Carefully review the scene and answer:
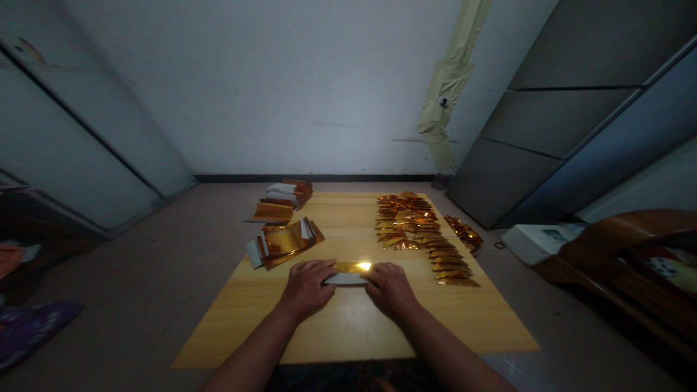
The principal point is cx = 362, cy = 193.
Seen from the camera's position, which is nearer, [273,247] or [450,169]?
[273,247]

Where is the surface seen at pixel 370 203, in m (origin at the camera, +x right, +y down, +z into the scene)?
(0.033, 0.051, 0.668)

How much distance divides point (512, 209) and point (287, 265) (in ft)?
4.347

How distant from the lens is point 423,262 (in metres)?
0.436

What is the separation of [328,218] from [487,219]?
1237 mm

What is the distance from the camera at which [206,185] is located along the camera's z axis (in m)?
1.878

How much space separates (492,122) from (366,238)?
4.313ft

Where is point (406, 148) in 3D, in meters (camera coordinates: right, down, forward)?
(0.411, -0.558, 1.596)

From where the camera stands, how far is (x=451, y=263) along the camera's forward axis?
438 mm

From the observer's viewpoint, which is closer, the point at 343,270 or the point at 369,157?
the point at 343,270

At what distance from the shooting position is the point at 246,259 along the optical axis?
0.438 metres

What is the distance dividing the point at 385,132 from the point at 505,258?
1.482 metres

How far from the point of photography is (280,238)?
0.452 meters

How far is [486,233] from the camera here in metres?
1.281

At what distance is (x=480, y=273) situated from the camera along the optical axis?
41.9cm

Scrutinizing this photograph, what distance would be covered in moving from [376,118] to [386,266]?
144.8 cm

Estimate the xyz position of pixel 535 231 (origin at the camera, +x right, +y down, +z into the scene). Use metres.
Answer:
(1.065, 0.313, 1.053)

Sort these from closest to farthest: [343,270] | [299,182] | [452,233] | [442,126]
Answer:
[343,270], [452,233], [299,182], [442,126]

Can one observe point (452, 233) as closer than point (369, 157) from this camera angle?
Yes

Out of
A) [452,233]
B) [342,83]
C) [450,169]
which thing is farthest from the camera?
[450,169]

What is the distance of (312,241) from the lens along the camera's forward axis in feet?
1.509

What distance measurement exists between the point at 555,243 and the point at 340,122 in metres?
1.757

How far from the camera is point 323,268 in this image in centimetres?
38.0
